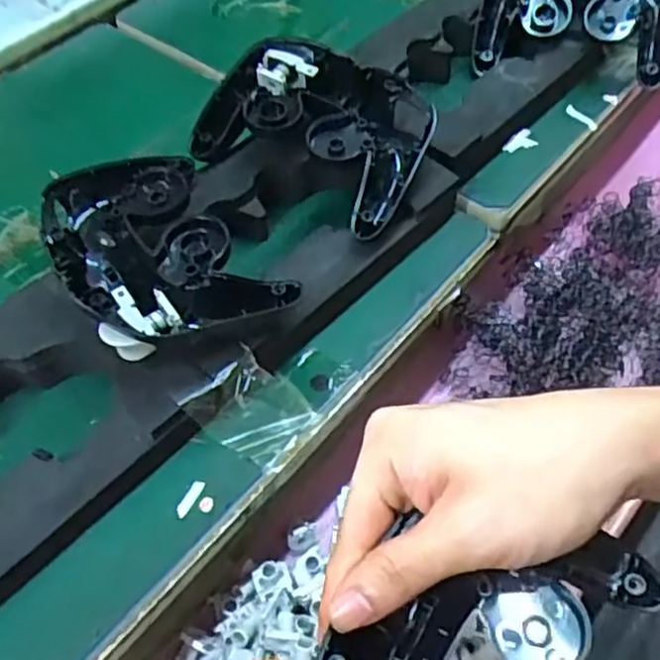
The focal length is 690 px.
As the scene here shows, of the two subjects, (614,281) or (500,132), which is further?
(614,281)

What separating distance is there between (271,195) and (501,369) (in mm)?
200

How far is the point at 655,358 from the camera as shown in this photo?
0.481m

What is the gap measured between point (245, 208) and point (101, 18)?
0.310 metres

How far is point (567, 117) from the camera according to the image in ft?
1.635

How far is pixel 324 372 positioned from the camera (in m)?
0.386

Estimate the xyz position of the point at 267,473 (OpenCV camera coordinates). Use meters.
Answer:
(-0.032, 0.073, 0.354)

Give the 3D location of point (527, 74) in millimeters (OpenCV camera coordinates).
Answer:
(140, -181, 491)

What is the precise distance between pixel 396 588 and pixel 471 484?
0.156 ft

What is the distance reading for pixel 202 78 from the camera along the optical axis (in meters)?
0.548

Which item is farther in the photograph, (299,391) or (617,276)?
(617,276)

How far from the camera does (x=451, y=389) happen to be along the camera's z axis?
48.4 centimetres

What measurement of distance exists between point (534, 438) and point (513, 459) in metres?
0.011

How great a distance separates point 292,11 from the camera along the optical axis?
0.602m

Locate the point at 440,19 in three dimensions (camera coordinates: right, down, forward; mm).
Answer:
(83, -233, 520)

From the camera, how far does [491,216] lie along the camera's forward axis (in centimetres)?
45.6

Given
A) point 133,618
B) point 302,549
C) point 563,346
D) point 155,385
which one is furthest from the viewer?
point 563,346

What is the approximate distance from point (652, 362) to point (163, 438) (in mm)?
337

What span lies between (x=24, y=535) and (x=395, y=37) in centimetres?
40.1

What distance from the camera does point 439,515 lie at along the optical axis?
248mm

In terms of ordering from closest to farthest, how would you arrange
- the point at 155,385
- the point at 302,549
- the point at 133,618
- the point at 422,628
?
1. the point at 422,628
2. the point at 133,618
3. the point at 155,385
4. the point at 302,549

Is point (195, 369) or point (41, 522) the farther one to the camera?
point (195, 369)

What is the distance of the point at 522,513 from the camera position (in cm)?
23.7
